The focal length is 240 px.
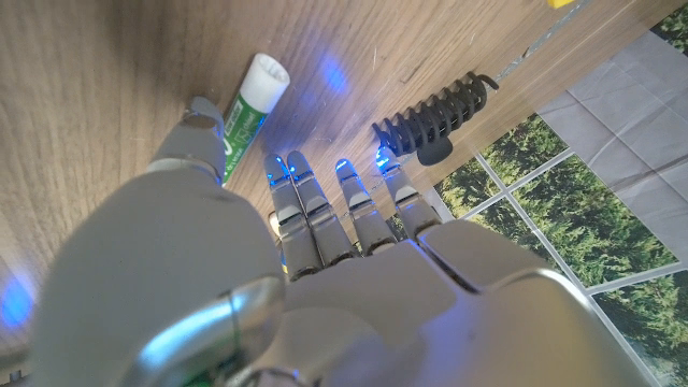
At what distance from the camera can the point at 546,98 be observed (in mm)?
402

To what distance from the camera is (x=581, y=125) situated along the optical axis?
0.40 meters

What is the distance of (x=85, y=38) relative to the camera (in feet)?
0.28

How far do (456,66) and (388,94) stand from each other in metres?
0.07

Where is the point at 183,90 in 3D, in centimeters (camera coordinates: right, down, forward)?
(-7.6, -4.9, 11.8)

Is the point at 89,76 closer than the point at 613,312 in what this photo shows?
Yes

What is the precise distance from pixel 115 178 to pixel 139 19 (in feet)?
0.31

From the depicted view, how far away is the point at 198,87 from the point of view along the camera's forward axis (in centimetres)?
12.0

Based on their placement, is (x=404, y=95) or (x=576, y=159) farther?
(x=576, y=159)

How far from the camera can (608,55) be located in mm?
362

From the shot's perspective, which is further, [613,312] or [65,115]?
[613,312]

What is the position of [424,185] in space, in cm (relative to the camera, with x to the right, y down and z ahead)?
(18.7, -2.8, 52.8)

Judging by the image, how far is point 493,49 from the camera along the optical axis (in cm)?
21.0

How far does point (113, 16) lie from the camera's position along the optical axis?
0.09 m

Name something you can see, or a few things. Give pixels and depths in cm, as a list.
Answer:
- black hair clip (432,116): 22.1 cm
- marker (245,112): 12.7 cm

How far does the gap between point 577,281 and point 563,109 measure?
0.28 metres

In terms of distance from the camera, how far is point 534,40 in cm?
22.7

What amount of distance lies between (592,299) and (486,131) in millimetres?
318
